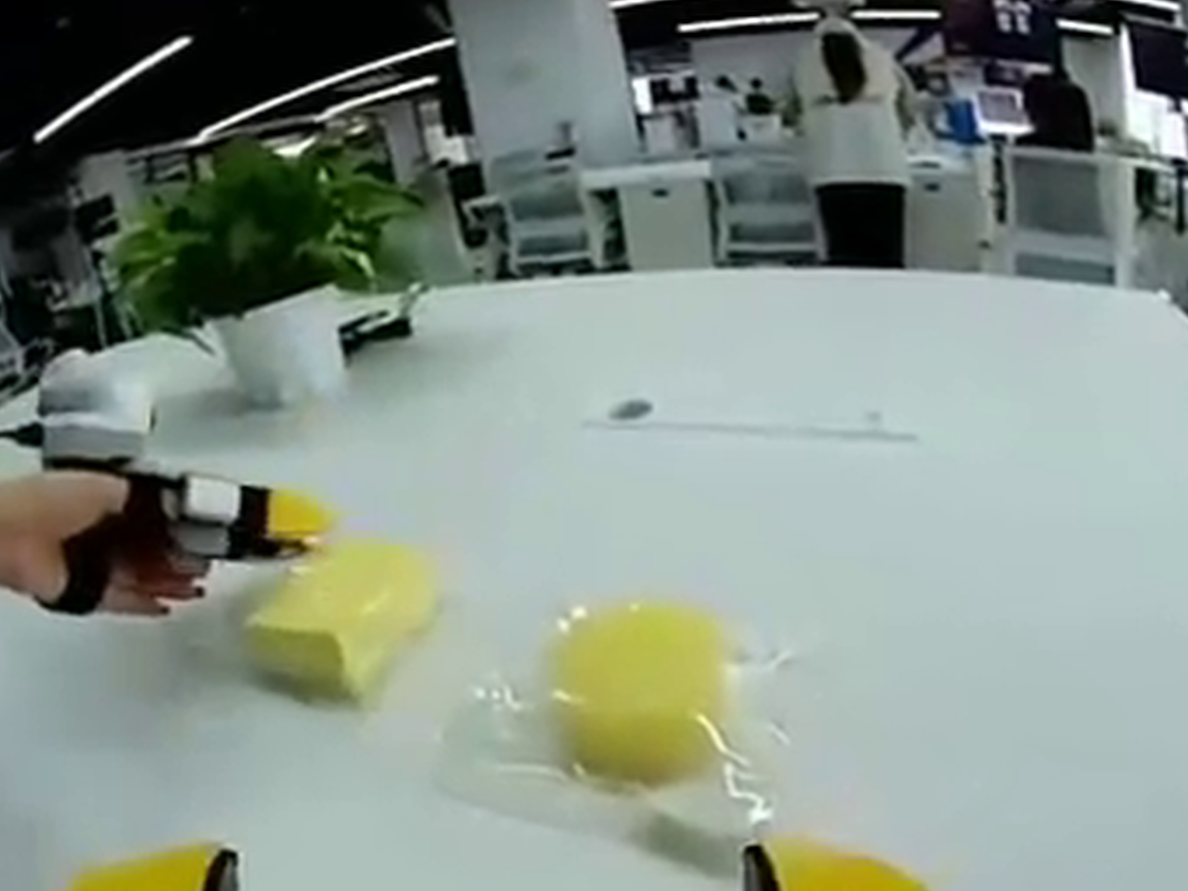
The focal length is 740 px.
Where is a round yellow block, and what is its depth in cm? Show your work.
Location: (644, 690)
Endpoints: (550, 695), (728, 695)
Size in the image = 728 − 550 = 178 px
Actual size ≈ 7.4 cm
Depth = focal length × actual size ÷ size in the image = 740 × 7.4 ÷ 178 = 30.8 cm
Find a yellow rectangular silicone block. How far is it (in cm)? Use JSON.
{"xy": [347, 616], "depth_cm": 37.3}
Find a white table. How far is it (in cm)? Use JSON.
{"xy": [1046, 581], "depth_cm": 32.4}
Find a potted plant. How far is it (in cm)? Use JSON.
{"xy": [281, 284], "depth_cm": 78.8}
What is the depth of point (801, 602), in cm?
36.6
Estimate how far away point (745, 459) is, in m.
0.515
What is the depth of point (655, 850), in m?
0.261
